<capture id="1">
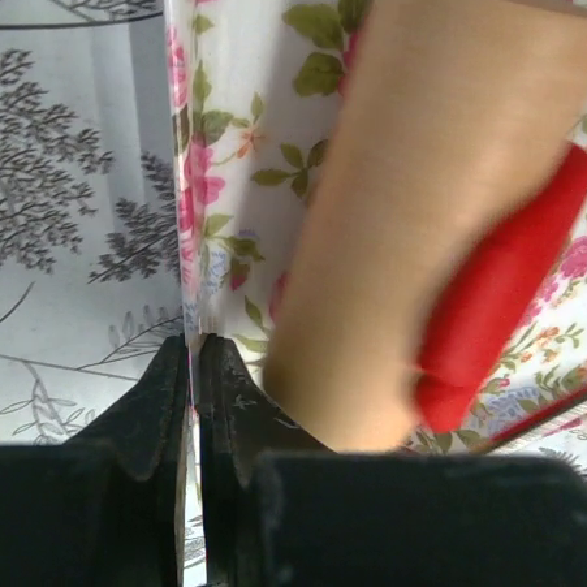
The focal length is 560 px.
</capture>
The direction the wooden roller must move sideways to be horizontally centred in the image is left.
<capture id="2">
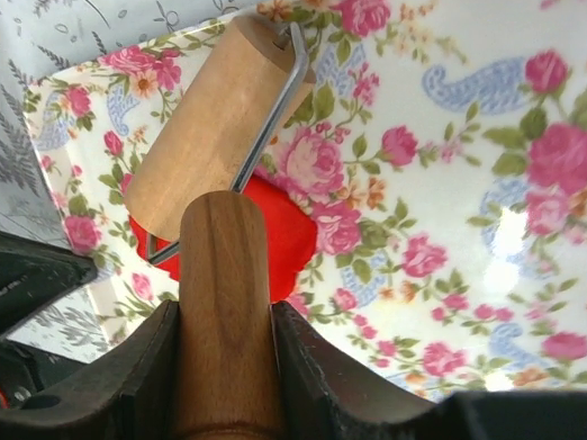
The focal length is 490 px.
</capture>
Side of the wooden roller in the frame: left.
